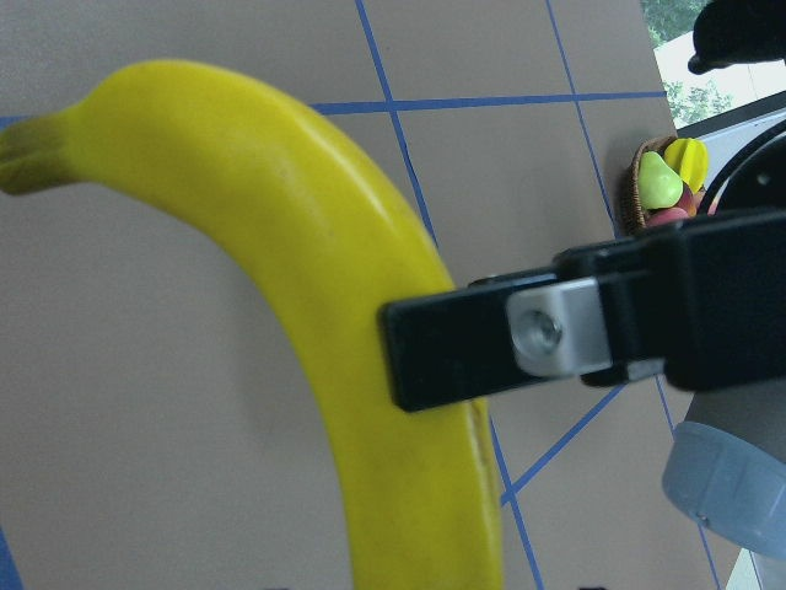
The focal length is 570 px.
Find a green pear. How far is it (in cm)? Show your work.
Location: (658, 181)
Opposite edges: (660, 156), (660, 208)
Size in pixels = 208 - 156 = 52 px
Real size ≈ 7.8 cm
Distance = focal length · real size / size in pixels = 570 · 7.8 / 52 = 85.5 cm
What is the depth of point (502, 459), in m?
0.578
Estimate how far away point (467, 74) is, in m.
0.643
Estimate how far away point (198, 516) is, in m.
0.358
